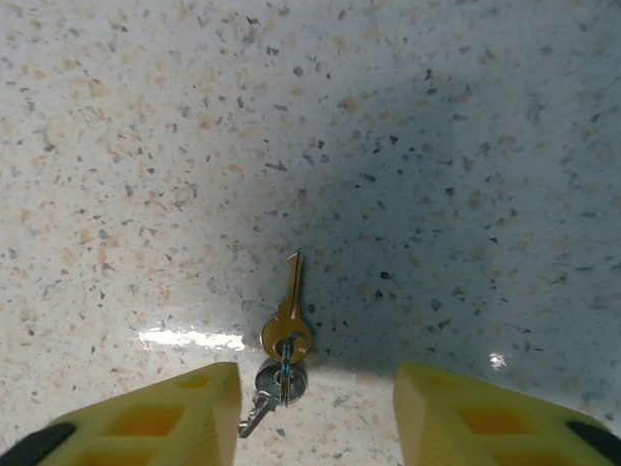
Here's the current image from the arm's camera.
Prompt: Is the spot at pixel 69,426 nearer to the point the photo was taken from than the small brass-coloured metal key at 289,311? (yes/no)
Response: Yes

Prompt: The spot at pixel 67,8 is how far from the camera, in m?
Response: Roughly 0.099 m

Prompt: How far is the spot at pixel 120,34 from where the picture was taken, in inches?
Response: Roughly 3.9 in

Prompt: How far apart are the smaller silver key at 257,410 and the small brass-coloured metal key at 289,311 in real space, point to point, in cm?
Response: Roughly 3.3 cm

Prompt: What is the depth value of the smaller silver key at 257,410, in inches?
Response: Roughly 4.5 in

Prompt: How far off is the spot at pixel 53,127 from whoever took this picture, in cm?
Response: Roughly 10.7 cm

